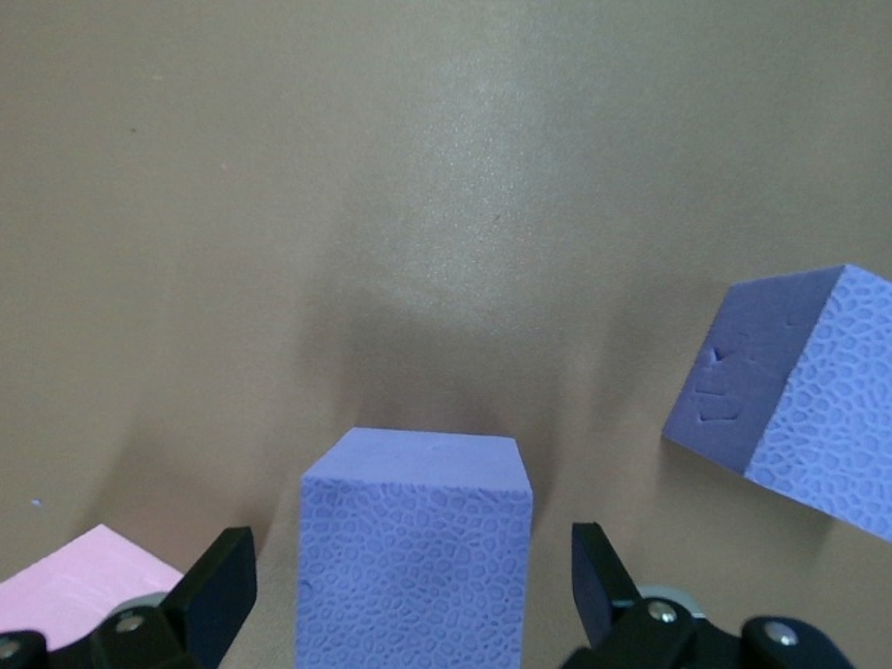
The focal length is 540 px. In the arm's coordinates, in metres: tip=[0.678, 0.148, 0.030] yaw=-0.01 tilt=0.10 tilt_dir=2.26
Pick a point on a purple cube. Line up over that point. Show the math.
Purple cube: pixel (416, 544)
Going straight down, the gripper lands at: (413, 533)
Offset right in the image ≈ 0.004 m
Offset up in the image ≈ 0.007 m (measured in the arm's xy plane; from this camera angle, the point appears below the landing spot)
Image right, in the arm's axes = (cos(yaw), sin(yaw)) = (cos(-0.01), sin(-0.01)) = (1.000, -0.010)
Image up, in the arm's axes = (-sin(yaw), cos(yaw)) = (0.010, 1.000)
Move = offset right · image right + offset up · image up = 0.004 · (1.000, -0.010) + 0.007 · (0.010, 1.000) = (0.004, 0.007) m
New position = tip + move = (0.678, 0.148) + (0.004, 0.007) = (0.682, 0.155) m
Length of the move = √(0.004² + 0.007²) = 0.008 m
Lined up before moving (within 0.02 m)? 0.008 < 0.02, so yes
